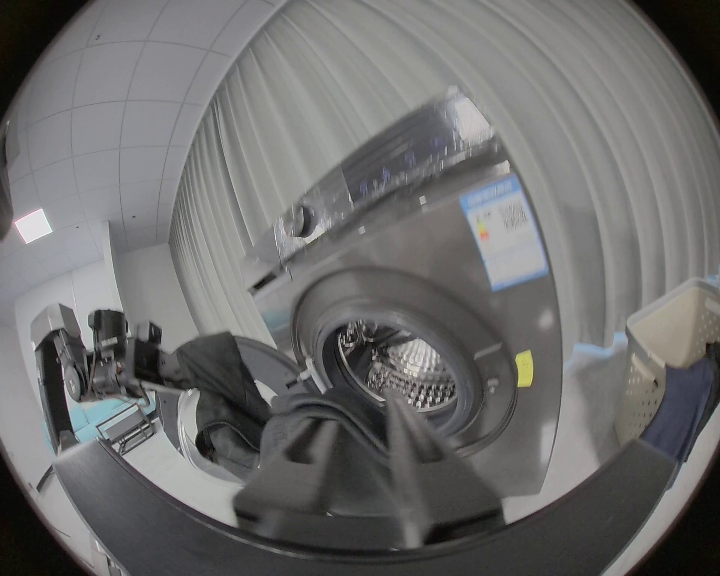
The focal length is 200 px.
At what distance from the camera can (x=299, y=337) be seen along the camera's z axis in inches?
17.50

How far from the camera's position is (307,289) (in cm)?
36.1

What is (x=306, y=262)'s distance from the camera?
33.4 centimetres

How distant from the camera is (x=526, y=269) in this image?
0.172 metres

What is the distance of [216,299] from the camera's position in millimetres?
1962

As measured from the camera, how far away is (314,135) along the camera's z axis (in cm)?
80.4

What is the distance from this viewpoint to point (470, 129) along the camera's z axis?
0.489 feet

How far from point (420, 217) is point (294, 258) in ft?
0.757

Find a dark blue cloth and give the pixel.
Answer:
(678, 409)

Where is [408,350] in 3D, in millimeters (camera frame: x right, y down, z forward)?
(167, 221, 649)

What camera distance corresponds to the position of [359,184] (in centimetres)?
23.6

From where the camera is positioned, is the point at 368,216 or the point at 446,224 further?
the point at 368,216

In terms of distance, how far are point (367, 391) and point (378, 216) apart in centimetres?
44.5

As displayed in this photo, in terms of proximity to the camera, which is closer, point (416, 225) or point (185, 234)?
point (416, 225)

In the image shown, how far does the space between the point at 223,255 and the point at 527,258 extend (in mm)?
2020

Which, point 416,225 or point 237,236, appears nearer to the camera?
point 416,225

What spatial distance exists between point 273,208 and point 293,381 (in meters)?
1.009

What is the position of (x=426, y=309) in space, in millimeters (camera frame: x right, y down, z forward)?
(90, 30, 259)
